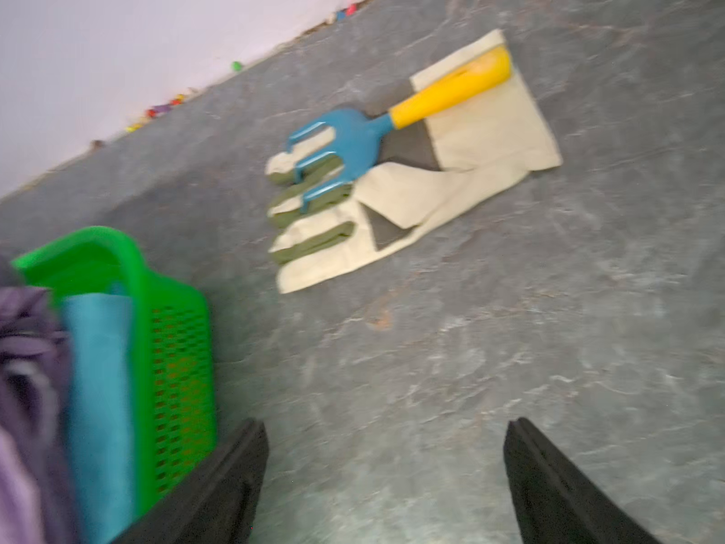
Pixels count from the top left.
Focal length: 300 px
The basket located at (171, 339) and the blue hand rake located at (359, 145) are 22 cm apart.
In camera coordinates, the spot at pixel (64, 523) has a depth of 18 cm.
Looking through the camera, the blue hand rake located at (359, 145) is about 27 cm away.
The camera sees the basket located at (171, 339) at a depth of 25 cm.
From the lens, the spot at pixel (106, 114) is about 42 cm away.
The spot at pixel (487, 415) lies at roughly 21 cm from the camera.
